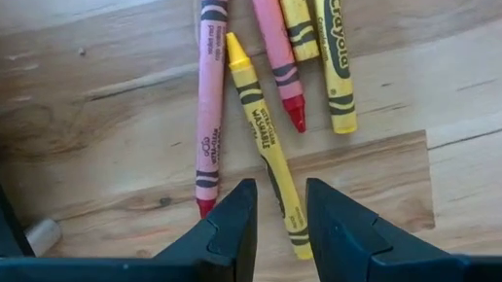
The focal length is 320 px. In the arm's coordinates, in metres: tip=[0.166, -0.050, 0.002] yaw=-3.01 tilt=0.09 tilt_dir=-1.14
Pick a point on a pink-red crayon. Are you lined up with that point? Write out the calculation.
Pink-red crayon: pixel (275, 51)
Where the gripper would land: (282, 182)
Offset right in the image ≈ -0.004 m
Offset up in the image ≈ 0.049 m
Image right, in the arm's axes = (cos(yaw), sin(yaw)) = (cos(-3.01), sin(-3.01)) = (-0.991, -0.131)
Image up, in the arm's axes = (-sin(yaw), cos(yaw)) = (0.131, -0.991)
Move = offset right × image right + offset up × image up = -0.004 × (-0.991, -0.131) + 0.049 × (0.131, -0.991) = (0.010, -0.048) m
New position = tip + move = (0.166, -0.050) + (0.010, -0.048) = (0.176, -0.098) m
Distance to move = √(0.010² + (-0.048)²) = 0.049 m
Lined up (within 0.02 m)? 0.049 ≥ 0.02, so no
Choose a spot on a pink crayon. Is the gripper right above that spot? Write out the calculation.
Pink crayon: pixel (212, 31)
Where the gripper would land: (282, 182)
Offset right in the image ≈ -0.025 m
Offset up in the image ≈ 0.055 m
Image right, in the arm's axes = (cos(yaw), sin(yaw)) = (cos(-3.01), sin(-3.01)) = (-0.991, -0.131)
Image up, in the arm's axes = (-sin(yaw), cos(yaw)) = (0.131, -0.991)
Move = offset right × image right + offset up × image up = -0.025 × (-0.991, -0.131) + 0.055 × (0.131, -0.991) = (0.032, -0.051) m
New position = tip + move = (0.166, -0.050) + (0.032, -0.051) = (0.198, -0.101) m
Distance to move = √(0.032² + (-0.051)²) = 0.060 m
Lined up (within 0.02 m)? 0.060 ≥ 0.02, so no
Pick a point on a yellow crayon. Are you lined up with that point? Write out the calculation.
Yellow crayon: pixel (243, 70)
Where the gripper would land: (282, 182)
Offset right in the image ≈ -0.015 m
Offset up in the image ≈ 0.042 m
Image right, in the arm's axes = (cos(yaw), sin(yaw)) = (cos(-3.01), sin(-3.01)) = (-0.991, -0.131)
Image up, in the arm's axes = (-sin(yaw), cos(yaw)) = (0.131, -0.991)
Move = offset right × image right + offset up × image up = -0.015 × (-0.991, -0.131) + 0.042 × (0.131, -0.991) = (0.020, -0.040) m
New position = tip + move = (0.166, -0.050) + (0.020, -0.040) = (0.186, -0.090) m
Distance to move = √(0.020² + (-0.040)²) = 0.045 m
Lined up (within 0.02 m)? 0.045 ≥ 0.02, so no
